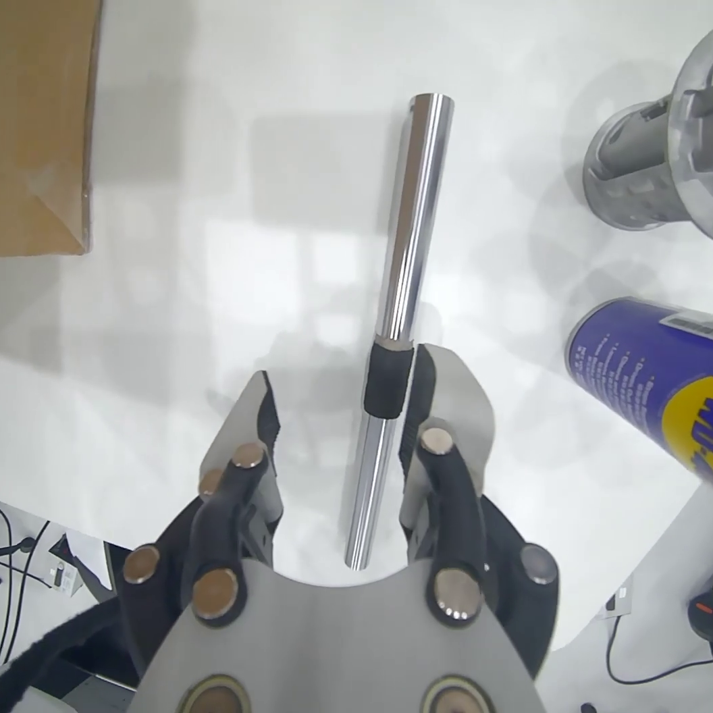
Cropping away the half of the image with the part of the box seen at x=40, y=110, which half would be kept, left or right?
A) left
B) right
B
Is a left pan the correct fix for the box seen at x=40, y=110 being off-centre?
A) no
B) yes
B
